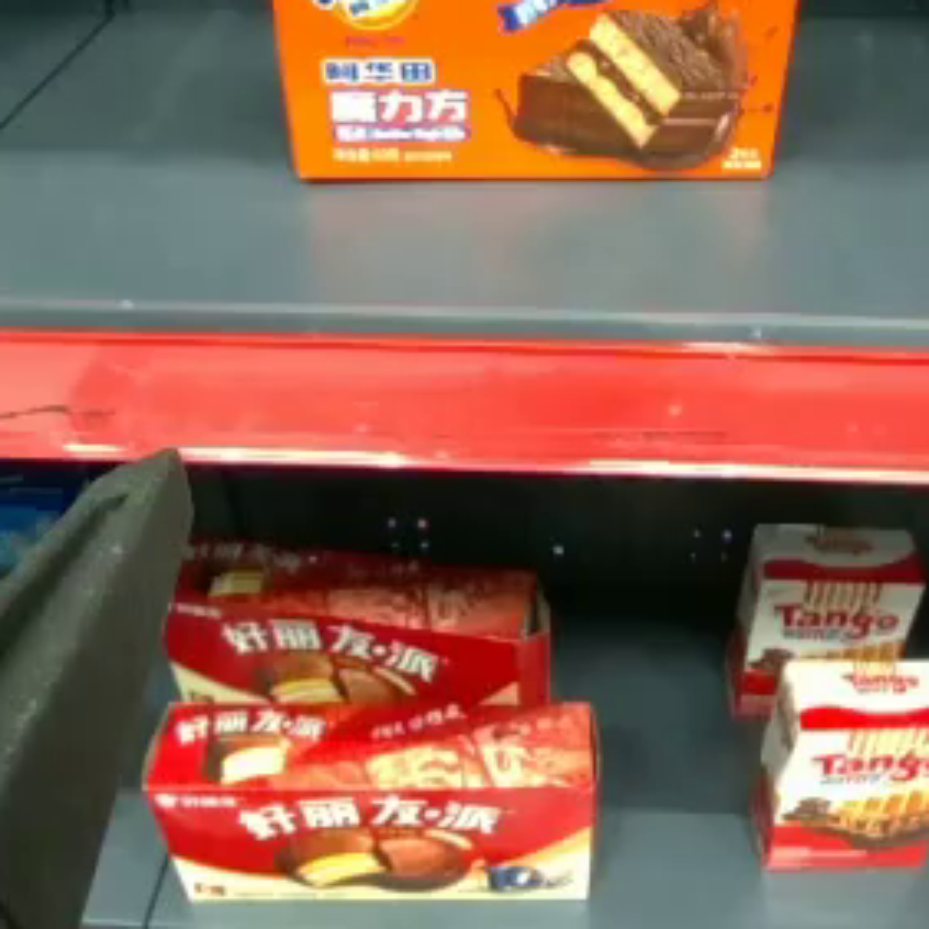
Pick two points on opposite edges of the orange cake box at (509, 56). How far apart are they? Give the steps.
Actual size ≈ 17.0 cm
Edges: (281, 56), (788, 56)
Size in the image = 788 − 281 = 507 px
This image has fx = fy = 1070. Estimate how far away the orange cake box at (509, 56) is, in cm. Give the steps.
Depth = focal length × actual size / size in the image = 1070 × 17.0 / 507 = 35.9 cm
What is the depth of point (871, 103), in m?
0.441
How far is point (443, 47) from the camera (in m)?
0.355
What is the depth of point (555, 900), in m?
0.619
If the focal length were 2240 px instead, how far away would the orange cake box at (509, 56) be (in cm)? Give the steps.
Depth = focal length × actual size / size in the image = 2240 × 17.0 / 507 = 75.1 cm
